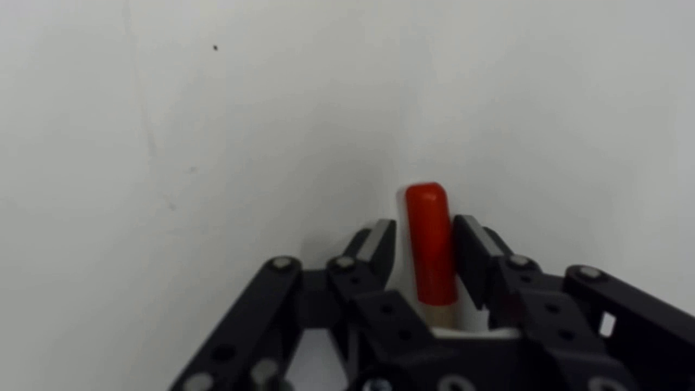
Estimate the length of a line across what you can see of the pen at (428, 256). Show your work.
Physical span ≈ 1.7 cm
Edges: (411, 259), (453, 253)
Span in the image = sqrt((453 - 411)^2 + (259 - 253)^2) = 42 px
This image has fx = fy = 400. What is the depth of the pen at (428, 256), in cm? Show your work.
Distance from the camera = focal length * physical span / span in the image = 400 * 1.7 / 42 = 16.2 cm
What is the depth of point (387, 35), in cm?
15.9
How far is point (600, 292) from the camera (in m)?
0.118
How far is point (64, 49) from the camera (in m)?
0.141
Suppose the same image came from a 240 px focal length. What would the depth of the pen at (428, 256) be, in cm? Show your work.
Distance from the camera = focal length * physical span / span in the image = 240 * 1.7 / 42 = 9.7 cm
